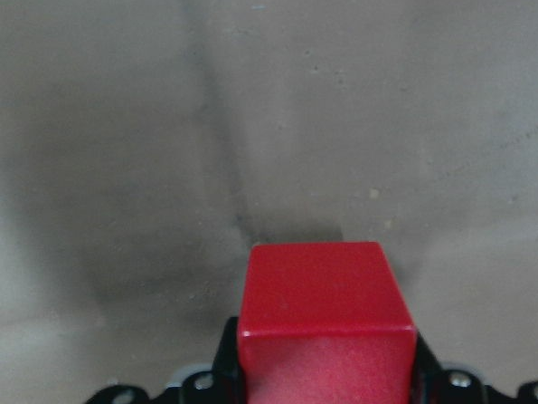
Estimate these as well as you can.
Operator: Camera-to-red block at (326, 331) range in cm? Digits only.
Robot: 11.5
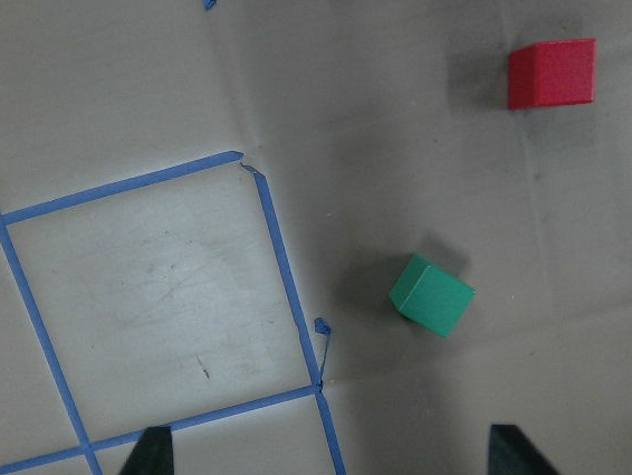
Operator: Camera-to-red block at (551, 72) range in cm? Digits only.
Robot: 40.6
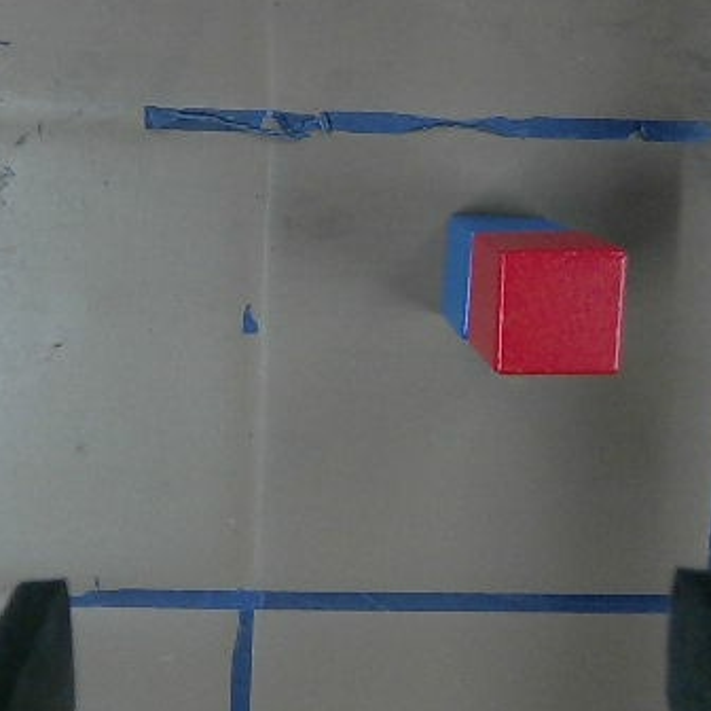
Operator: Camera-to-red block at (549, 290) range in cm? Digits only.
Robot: 37.1
